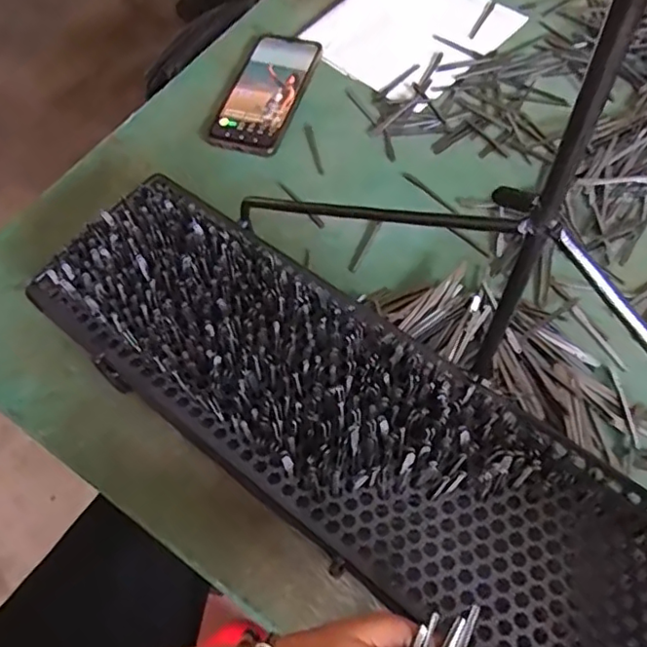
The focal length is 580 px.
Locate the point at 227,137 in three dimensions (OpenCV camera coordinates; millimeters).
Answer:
(-98, -189, 594)

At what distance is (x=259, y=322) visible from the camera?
0.399 metres

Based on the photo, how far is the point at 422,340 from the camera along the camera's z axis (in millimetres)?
464

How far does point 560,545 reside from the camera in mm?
334

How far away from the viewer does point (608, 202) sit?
0.531 m

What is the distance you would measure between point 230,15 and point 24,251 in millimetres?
365

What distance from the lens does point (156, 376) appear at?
1.327ft

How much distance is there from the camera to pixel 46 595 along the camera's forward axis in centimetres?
47.3

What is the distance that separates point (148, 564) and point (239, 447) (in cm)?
18.9

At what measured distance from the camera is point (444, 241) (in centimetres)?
52.0

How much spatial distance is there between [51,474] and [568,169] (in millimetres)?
1105

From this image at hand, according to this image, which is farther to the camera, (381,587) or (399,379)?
(399,379)

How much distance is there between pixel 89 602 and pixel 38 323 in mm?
235

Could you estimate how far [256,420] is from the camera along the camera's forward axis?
367 millimetres

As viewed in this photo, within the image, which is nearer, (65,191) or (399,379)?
(399,379)

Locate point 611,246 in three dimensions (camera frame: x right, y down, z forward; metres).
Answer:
(0.249, -0.067, 0.506)

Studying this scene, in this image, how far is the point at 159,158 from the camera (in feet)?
1.929

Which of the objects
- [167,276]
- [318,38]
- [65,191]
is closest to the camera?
[167,276]

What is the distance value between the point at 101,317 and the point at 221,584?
20.5 centimetres

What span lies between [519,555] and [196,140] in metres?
0.485

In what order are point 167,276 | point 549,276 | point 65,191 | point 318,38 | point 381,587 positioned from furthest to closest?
point 318,38 > point 65,191 > point 549,276 > point 167,276 > point 381,587

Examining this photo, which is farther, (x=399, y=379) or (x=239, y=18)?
(x=239, y=18)

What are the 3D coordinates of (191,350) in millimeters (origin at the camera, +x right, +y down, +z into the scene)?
(-90, 18, 397)
